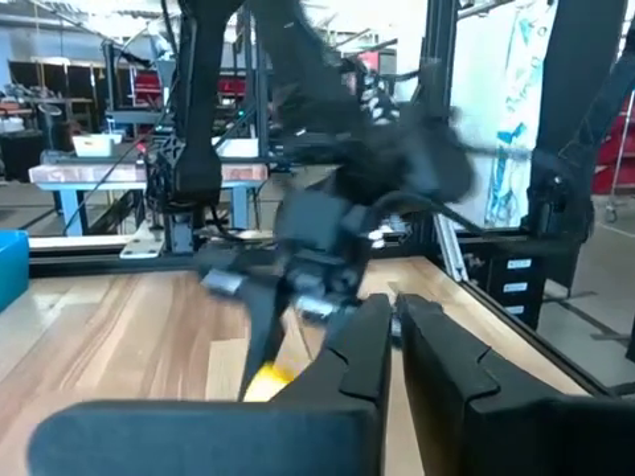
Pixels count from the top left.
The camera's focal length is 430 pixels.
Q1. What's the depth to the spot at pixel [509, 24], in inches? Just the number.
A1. 100.6

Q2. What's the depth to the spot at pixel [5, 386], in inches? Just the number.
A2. 14.3

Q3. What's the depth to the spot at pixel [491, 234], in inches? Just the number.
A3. 27.2

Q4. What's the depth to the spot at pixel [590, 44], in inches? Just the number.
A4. 77.3

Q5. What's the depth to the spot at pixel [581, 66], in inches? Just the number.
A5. 79.7

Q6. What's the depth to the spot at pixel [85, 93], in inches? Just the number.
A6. 169.4

